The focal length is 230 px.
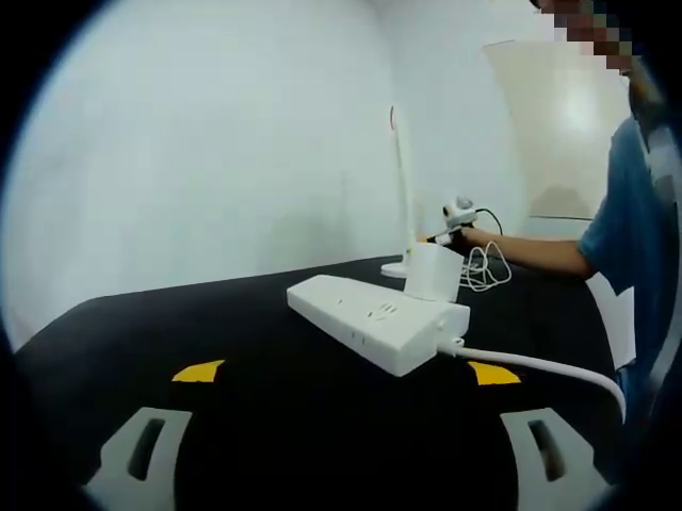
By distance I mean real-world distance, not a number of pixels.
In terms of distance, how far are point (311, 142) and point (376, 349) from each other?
0.70 metres

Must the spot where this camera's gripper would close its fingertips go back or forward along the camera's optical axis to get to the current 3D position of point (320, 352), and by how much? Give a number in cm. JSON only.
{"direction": "forward", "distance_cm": 2.5}

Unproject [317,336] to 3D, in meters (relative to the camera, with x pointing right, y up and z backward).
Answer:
(-0.024, -0.060, -0.173)

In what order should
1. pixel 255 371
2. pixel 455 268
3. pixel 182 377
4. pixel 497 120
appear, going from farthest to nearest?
pixel 497 120
pixel 455 268
pixel 255 371
pixel 182 377

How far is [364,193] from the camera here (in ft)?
2.62

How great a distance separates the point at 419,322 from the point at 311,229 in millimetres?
602

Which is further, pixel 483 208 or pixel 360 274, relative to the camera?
pixel 483 208

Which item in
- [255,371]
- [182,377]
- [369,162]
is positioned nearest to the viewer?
[182,377]

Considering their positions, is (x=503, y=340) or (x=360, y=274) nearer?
(x=503, y=340)

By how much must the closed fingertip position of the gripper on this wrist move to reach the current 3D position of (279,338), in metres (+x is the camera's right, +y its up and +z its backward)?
(-0.052, -0.012, -0.047)

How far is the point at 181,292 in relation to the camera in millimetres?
400

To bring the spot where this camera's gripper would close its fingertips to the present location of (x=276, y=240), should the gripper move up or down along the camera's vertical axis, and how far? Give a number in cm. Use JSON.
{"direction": "up", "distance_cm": 11.3}

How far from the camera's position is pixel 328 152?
0.69 meters

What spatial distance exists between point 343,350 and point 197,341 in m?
0.17

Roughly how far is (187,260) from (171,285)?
0.08 m

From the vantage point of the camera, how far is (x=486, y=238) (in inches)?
16.79

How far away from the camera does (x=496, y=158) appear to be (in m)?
0.56

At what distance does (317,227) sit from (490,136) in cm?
66.9

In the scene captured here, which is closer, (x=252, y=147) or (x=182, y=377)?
(x=182, y=377)

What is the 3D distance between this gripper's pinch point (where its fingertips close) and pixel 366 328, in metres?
0.02

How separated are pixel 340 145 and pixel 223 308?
2.141 feet

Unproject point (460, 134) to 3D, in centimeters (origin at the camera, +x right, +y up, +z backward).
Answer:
(41.5, 46.2, -64.8)

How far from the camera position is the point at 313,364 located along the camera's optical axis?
136 mm

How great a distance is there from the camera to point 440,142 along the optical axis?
72.6 centimetres

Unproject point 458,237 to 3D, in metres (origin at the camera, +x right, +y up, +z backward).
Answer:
(0.255, 0.055, -0.468)

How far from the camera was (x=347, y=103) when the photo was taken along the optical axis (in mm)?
717

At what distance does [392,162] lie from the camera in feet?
2.85
